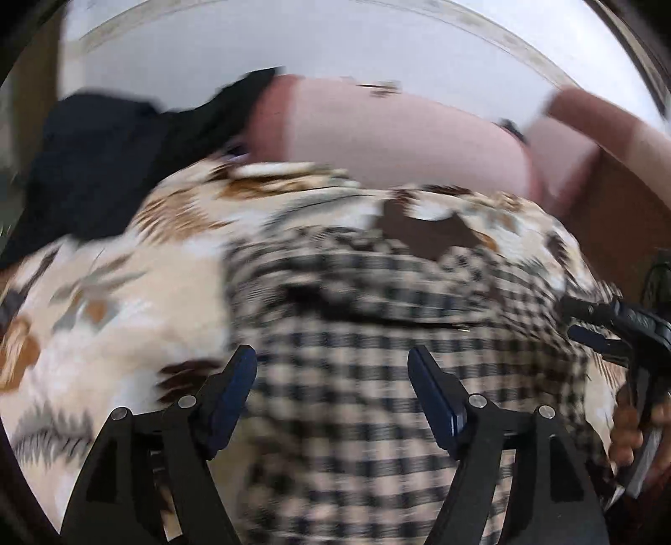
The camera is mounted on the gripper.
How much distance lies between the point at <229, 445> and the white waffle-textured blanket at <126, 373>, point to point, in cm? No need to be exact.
I don't see the white waffle-textured blanket anywhere in the frame.
Quick one: depth of the beige-and-black checked garment at <377, 318>, in cm? No need to be exact.
around 25 cm
